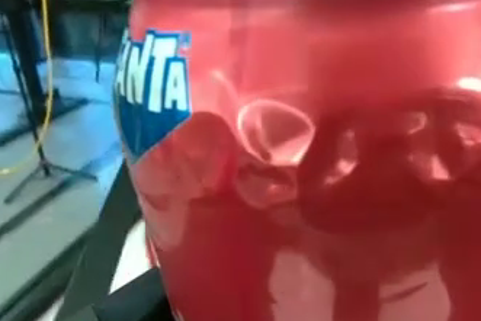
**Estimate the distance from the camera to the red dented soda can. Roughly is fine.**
The photo places the red dented soda can at a depth of 2 inches.

